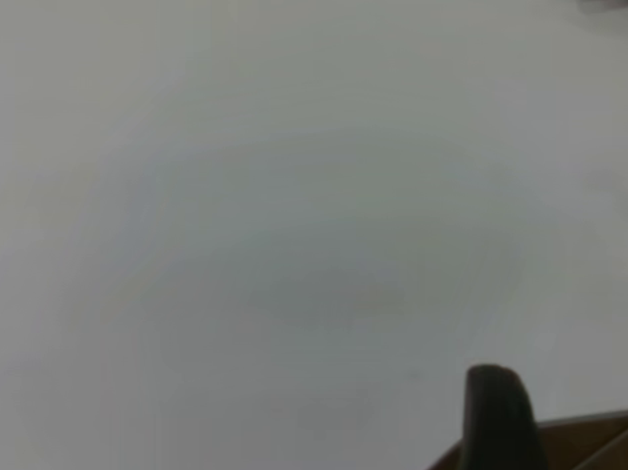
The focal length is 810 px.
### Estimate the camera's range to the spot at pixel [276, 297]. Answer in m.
0.500 m

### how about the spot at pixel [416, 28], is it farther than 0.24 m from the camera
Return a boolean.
true

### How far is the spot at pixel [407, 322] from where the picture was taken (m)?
0.487 m

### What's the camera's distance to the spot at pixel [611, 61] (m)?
0.565 m

